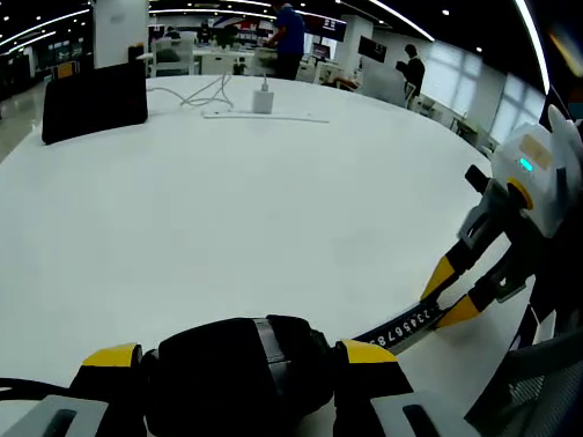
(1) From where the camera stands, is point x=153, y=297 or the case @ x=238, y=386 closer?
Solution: The case @ x=238, y=386.
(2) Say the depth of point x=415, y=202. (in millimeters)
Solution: About 351 mm.
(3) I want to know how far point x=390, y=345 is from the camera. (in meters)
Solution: About 0.159 m.
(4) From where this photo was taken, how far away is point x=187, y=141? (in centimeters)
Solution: About 33.7 cm.
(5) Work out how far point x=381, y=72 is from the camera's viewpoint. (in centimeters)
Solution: About 143.4 cm.
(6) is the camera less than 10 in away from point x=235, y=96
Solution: No.
